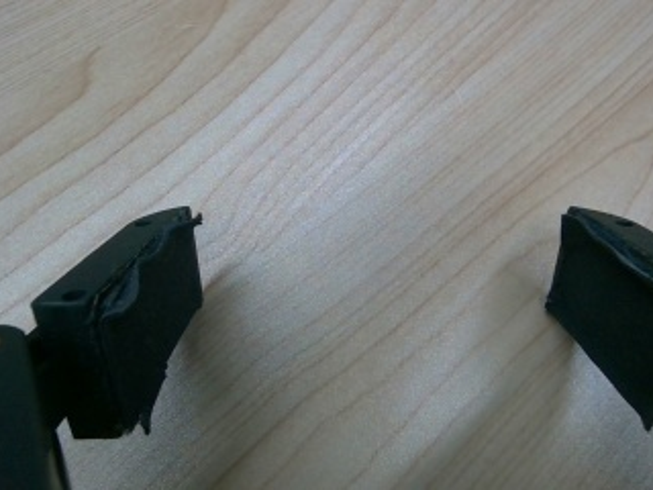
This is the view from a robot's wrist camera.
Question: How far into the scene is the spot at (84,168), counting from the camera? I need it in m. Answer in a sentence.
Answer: The depth is 0.117 m.

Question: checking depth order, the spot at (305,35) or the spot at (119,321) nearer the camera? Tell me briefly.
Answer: Looks like the spot at (119,321).

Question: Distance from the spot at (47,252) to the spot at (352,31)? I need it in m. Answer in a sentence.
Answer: It's about 0.103 m.

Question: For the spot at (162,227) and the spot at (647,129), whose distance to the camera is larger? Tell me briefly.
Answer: the spot at (647,129)

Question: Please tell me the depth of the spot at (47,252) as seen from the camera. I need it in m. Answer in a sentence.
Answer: The camera is 0.108 m from the spot at (47,252).

